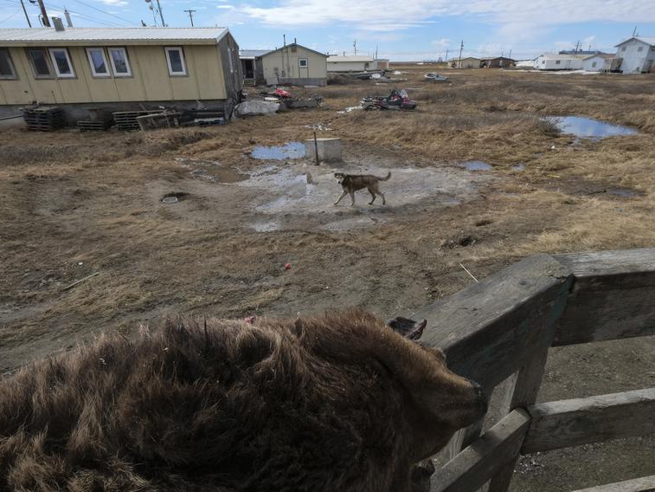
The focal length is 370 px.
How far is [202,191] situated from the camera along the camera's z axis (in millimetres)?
11136

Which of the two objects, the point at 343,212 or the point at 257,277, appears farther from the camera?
the point at 343,212

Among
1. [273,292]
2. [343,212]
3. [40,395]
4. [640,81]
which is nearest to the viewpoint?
[40,395]

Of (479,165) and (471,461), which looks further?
(479,165)

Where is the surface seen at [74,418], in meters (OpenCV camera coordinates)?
(-0.43, 0.29, 0.64)

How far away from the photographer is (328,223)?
8.90 meters

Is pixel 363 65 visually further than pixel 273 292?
Yes

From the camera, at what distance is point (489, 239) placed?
733 cm

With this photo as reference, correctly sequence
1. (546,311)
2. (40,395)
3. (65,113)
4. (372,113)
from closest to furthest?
(40,395), (546,311), (65,113), (372,113)

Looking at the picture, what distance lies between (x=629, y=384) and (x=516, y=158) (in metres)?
11.8

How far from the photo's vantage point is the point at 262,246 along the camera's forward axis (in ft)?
24.6

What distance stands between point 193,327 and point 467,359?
0.85 meters

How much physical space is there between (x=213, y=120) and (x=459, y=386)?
2209 cm

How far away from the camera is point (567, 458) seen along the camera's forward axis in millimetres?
3208

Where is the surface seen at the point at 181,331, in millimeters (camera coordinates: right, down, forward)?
(-297, 174, 763)

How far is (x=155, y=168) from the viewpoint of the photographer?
1274cm

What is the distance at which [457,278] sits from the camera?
597 centimetres

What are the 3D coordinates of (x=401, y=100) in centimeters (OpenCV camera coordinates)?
(557, -1086, 2699)

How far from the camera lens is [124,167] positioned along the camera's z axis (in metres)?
12.9

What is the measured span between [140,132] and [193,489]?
20.7 meters

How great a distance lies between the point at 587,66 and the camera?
246 feet

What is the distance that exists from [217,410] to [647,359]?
5.46 meters

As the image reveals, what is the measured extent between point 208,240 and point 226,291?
2194 millimetres
